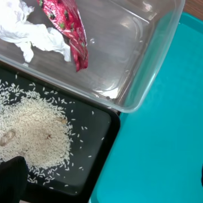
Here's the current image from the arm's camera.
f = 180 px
Along the gripper's pointing direction, the black tray seen at (104,141) lies ahead of the fingertips by 20.2cm.
The left/right displacement of the white tissue seen at (25,28) relative to the tool tip is 13.4cm left.
For the fingers to line up with the black tray seen at (104,141), the hand should shift 2.2cm left.
Counting only the direction the gripper points, the white tissue seen at (25,28) is ahead of the jaw tips by 21.9cm.
